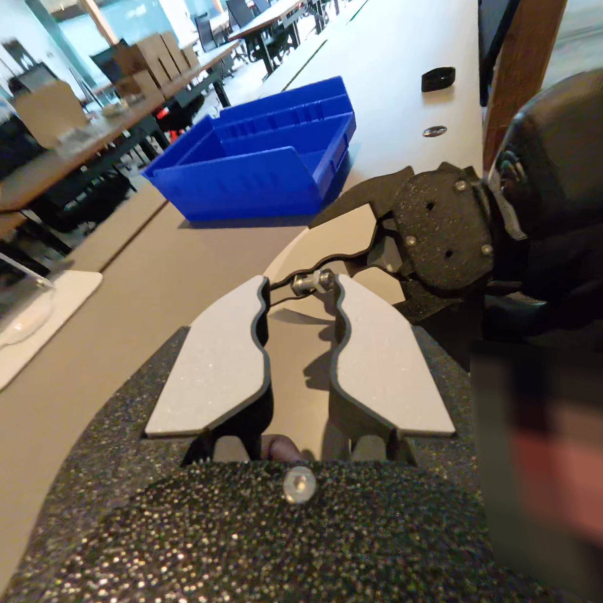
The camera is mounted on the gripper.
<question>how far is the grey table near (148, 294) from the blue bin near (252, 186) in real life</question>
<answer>Around 221 millimeters, point to point.</answer>
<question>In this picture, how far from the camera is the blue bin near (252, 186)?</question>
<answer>Depth: 378 millimeters.</answer>
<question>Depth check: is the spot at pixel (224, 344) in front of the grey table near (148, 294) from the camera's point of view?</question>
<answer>yes</answer>
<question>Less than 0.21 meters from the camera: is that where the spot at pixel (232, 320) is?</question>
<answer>yes</answer>
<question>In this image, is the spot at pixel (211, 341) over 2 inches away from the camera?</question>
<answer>yes</answer>
